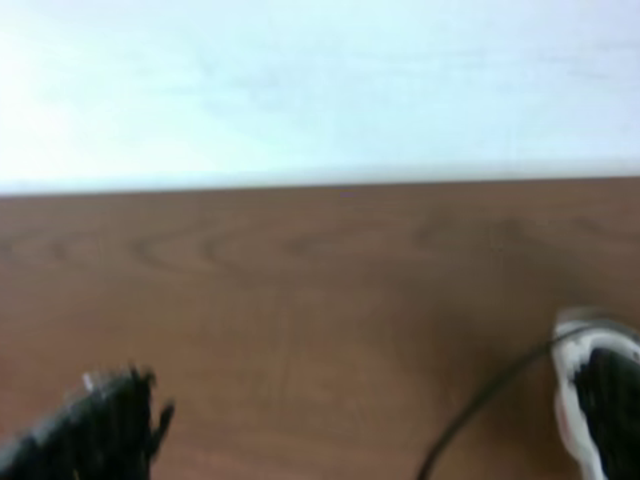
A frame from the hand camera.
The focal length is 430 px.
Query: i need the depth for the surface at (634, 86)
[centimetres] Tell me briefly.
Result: The estimated depth of the surface at (634, 86) from the camera is 39.4cm.
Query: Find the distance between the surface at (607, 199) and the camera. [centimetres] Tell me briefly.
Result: The camera is separated from the surface at (607, 199) by 45.6cm.
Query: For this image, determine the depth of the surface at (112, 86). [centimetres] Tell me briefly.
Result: Seen from the camera, the surface at (112, 86) lies at a depth of 49.8cm.
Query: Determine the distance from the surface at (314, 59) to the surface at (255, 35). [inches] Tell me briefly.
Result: Between the surface at (314, 59) and the surface at (255, 35), the distance is 2.4in.
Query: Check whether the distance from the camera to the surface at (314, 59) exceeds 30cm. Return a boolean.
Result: true
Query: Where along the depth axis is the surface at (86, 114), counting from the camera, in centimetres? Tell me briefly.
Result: In camera coordinates, the surface at (86, 114) has a depth of 53.4cm.
